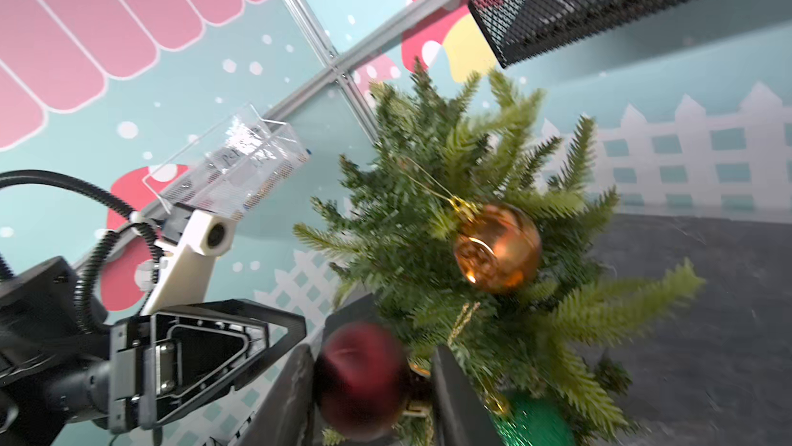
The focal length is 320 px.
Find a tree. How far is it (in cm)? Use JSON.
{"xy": [538, 365], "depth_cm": 20.2}
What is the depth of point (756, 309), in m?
0.34
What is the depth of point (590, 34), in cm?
28.5
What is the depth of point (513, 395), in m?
0.20
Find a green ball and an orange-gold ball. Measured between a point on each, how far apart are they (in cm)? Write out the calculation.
Green ball: at (534, 432), depth ≈ 18.3 cm
Orange-gold ball: at (496, 246), depth ≈ 17.1 cm
Difference across the image ≈ 10.4 cm
Depth difference = 18.3 − 17.1 = 1.2 cm
Distance = √(difference across the image² + depth difference²) = √(10.4² + 1.2²) = 10.5 cm
